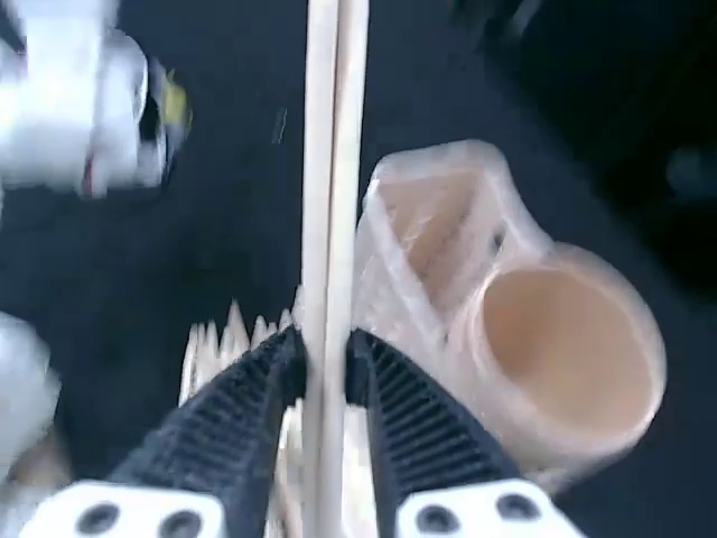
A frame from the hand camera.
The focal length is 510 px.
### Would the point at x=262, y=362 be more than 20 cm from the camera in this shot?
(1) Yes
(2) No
2

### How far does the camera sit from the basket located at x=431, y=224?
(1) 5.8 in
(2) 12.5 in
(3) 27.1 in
2

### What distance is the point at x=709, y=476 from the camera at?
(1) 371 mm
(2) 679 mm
1

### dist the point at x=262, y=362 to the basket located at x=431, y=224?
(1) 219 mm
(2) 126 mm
1

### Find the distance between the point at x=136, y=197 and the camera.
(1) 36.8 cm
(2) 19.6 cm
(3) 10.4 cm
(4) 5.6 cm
1

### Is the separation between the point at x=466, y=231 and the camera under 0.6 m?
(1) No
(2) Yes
2

